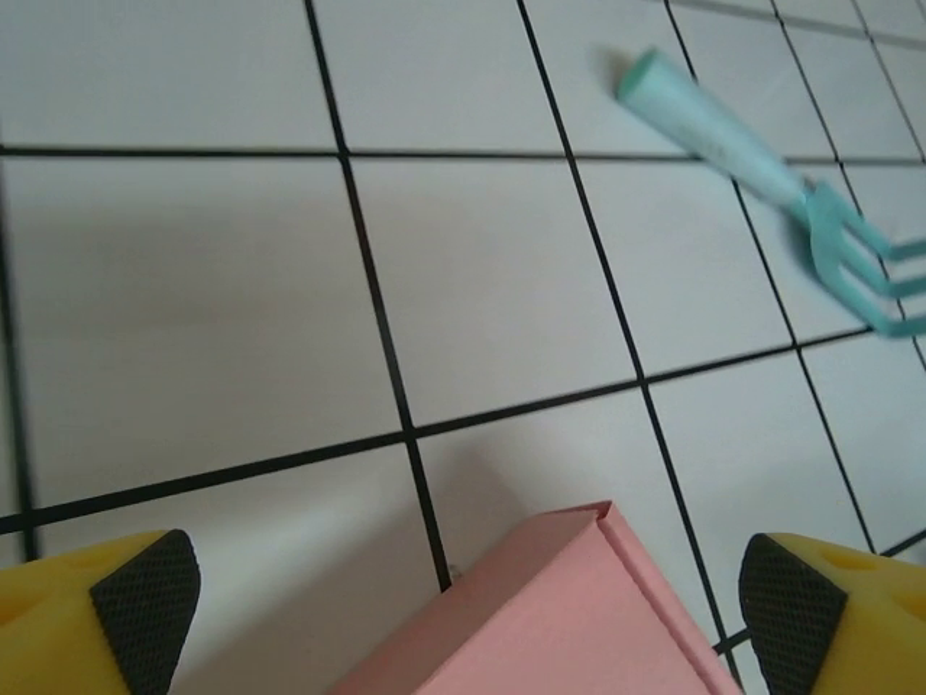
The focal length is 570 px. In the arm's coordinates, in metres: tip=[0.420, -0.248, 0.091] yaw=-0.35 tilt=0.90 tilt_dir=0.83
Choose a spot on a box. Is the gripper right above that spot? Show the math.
Box: at (578, 623)
Spot straight below the gripper: (345, 558)
Gap right in the image ~ 0.049 m
Gap up in the image ~ -0.016 m
Image right, in the arm's axes = (cos(yaw), sin(yaw)) = (cos(-0.35), sin(-0.35)) = (0.939, -0.343)
Image up, in the arm's axes = (-sin(yaw), cos(yaw)) = (0.343, 0.939)
Move = gap right * image right + gap up * image up = 0.049 * (0.939, -0.343) + (-0.016) * (0.343, 0.939) = (0.041, -0.032) m
Goal = tip + move = (0.420, -0.248) + (0.041, -0.032) = (0.461, -0.280) m
Length of the move = sqrt(0.041**2 + (-0.032)**2) = 0.052 m
Lined up (within 0.02 m)? 0.052 >= 0.02, so no
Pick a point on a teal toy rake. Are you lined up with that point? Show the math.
Teal toy rake: at (782, 190)
Spot straight below the gripper: (345, 558)
Gap right in the image ~ 0.199 m
Gap up in the image ~ 0.169 m
Image right, in the arm's axes = (cos(yaw), sin(yaw)) = (cos(-0.35), sin(-0.35)) = (0.939, -0.343)
Image up, in the arm's axes = (-sin(yaw), cos(yaw)) = (0.343, 0.939)
Move = gap right * image right + gap up * image up = 0.199 * (0.939, -0.343) + 0.169 * (0.343, 0.939) = (0.245, 0.090) m
Goal = tip + move = (0.420, -0.248) + (0.245, 0.090) = (0.665, -0.158) m
Length of the move = sqrt(0.245**2 + 0.090**2) = 0.261 m
Lined up (within 0.02 m)? 0.261 >= 0.02, so no
